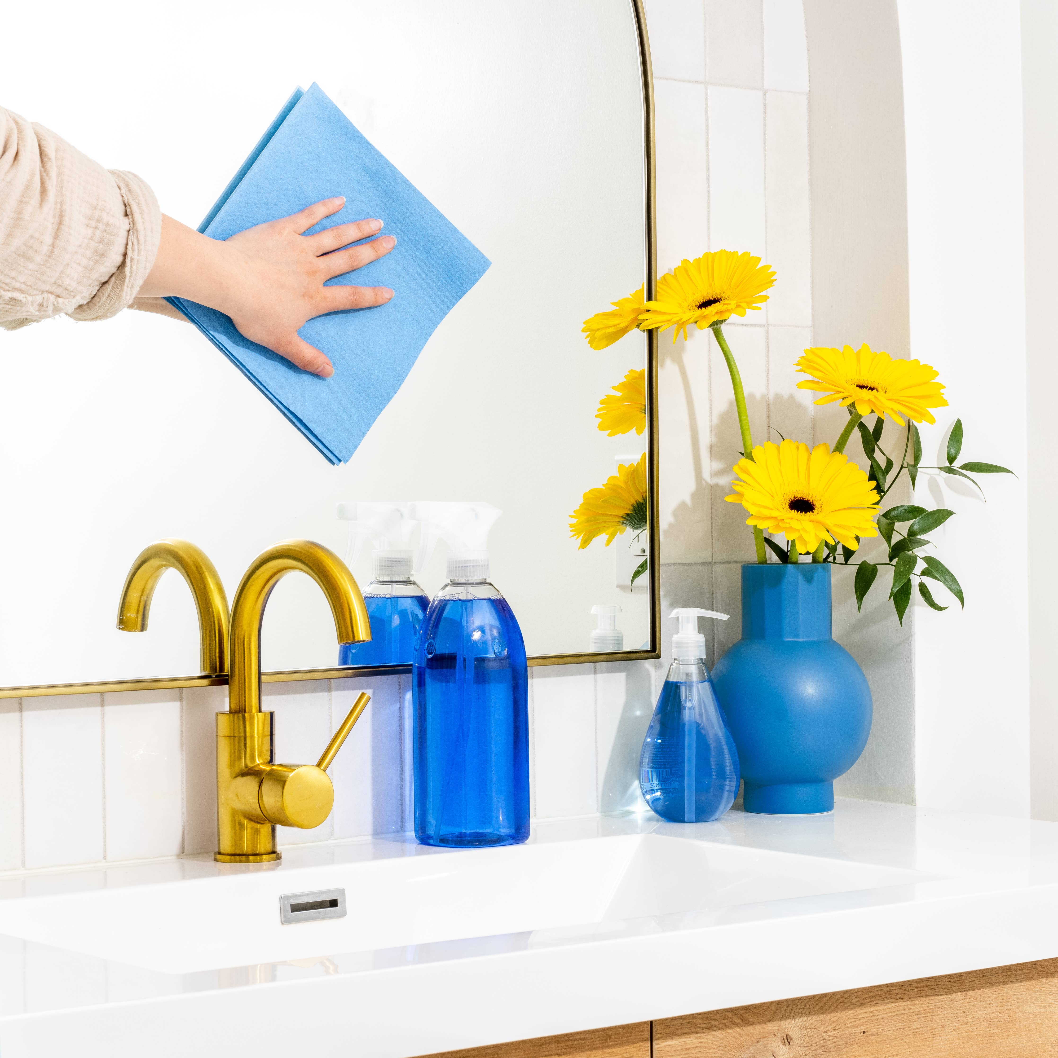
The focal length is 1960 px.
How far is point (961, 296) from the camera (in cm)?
172.6
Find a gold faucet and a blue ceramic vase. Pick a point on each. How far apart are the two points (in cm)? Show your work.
Gold faucet: at (251, 727), depth ≈ 145.5 cm
Blue ceramic vase: at (790, 692), depth ≈ 161.3 cm
Difference across the image ≈ 42.3 cm
Depth difference = 161.3 − 145.5 = 15.8 cm
Distance = √(difference across the image² + depth difference²) = √(42.3² + 15.8²) = 45.2 cm
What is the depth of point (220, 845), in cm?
146.0
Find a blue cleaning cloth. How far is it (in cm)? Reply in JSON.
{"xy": [349, 335], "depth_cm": 156.1}
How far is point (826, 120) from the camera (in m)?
1.785
